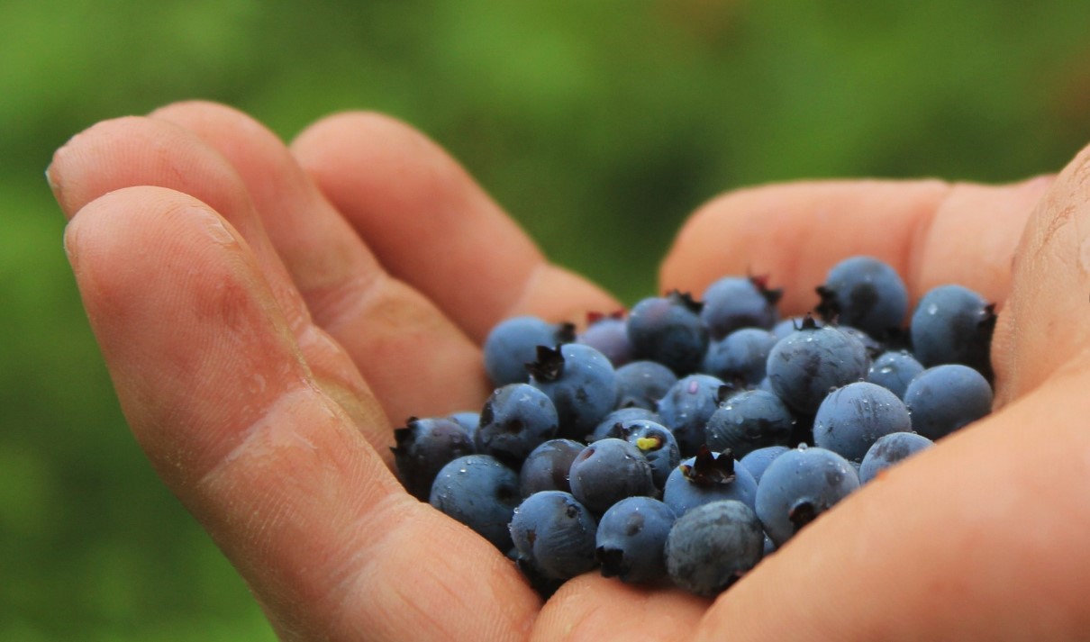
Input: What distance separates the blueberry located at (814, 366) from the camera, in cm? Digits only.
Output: 16.3
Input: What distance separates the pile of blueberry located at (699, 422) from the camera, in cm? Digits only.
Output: 16.9
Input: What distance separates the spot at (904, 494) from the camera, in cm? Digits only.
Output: 12.3
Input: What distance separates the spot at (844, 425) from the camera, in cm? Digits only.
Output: 15.5
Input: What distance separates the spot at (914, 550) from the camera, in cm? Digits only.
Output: 12.0
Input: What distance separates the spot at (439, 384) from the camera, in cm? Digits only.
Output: 19.4
